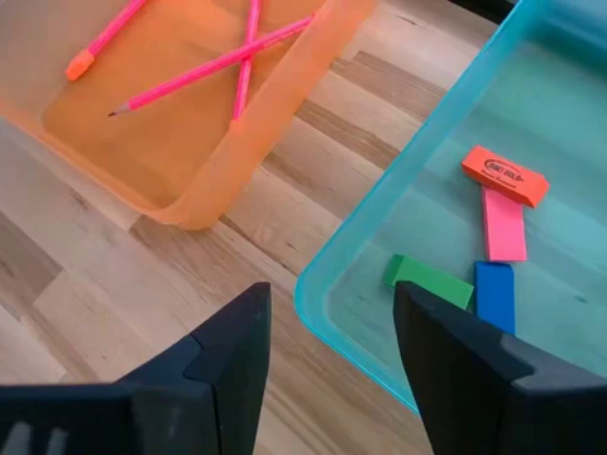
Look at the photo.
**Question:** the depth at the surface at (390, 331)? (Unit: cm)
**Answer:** Somewhere near 24.2 centimetres.

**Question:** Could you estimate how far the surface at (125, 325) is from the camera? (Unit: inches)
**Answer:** About 10.1 inches from the camera.

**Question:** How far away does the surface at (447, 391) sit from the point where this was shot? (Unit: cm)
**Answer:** Depth: 7.7 centimetres.

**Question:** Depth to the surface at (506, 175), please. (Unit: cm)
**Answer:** Looks like 24.8 centimetres.

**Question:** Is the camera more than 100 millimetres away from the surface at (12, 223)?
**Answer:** yes

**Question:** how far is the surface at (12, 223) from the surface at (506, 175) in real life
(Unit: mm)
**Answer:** Approximately 331 millimetres.

